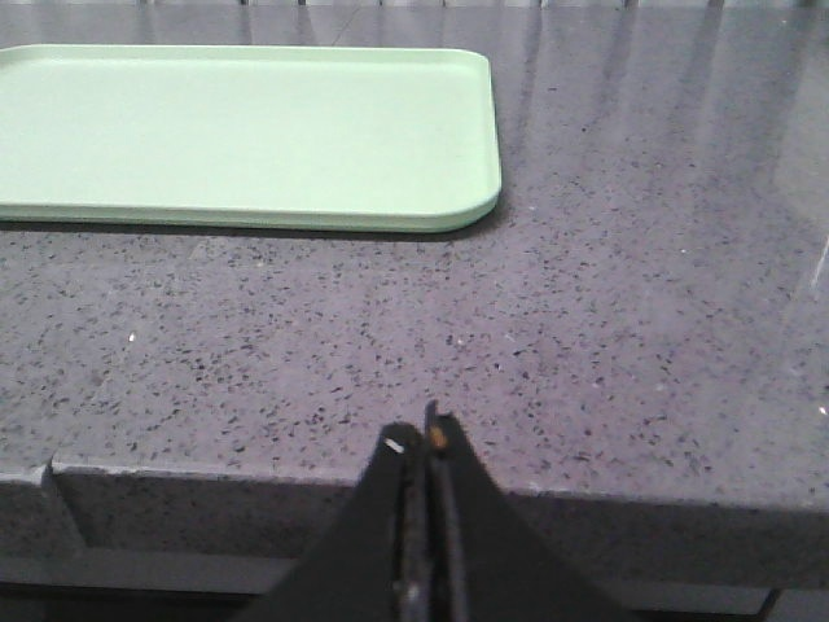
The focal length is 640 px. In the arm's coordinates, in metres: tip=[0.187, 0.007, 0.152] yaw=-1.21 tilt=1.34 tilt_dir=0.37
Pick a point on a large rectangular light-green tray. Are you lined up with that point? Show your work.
Large rectangular light-green tray: pixel (248, 130)
Spot straight below the gripper: (435, 619)
Error right in the picture ≈ -0.100 m
Error up in the picture ≈ 0.289 m
Picture right, in the arm's axes = (cos(yaw), sin(yaw)) = (cos(-1.21), sin(-1.21)) = (0.353, -0.936)
Picture up, in the arm's axes = (-sin(yaw), cos(yaw)) = (0.936, 0.353)
Move = error right × picture right + error up × picture up = -0.100 × (0.353, -0.936) + 0.289 × (0.936, 0.353) = (0.235, 0.196) m
Target = tip + move = (0.187, 0.007) + (0.235, 0.196) = (0.422, 0.203) m
Distance to move = √(0.235² + 0.196²) = 0.306 m
Lined up (within 0.02 m)? 0.306 ≥ 0.02, so no
